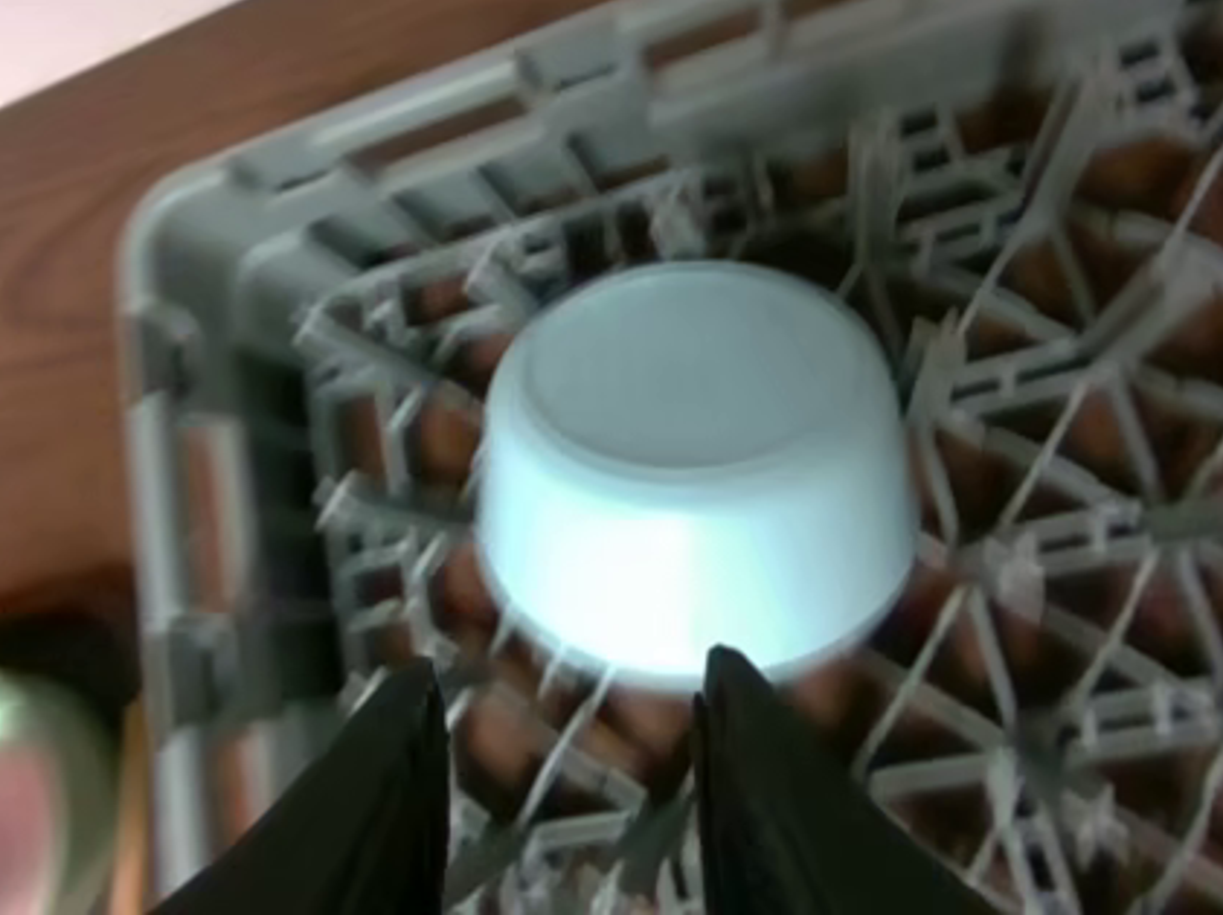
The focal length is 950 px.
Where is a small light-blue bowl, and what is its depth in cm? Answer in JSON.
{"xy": [692, 463], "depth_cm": 20.4}
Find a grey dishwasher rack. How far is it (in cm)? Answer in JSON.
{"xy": [213, 306], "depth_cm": 31.1}
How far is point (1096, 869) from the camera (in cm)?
25.2
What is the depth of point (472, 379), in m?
0.342
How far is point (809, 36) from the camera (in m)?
0.275
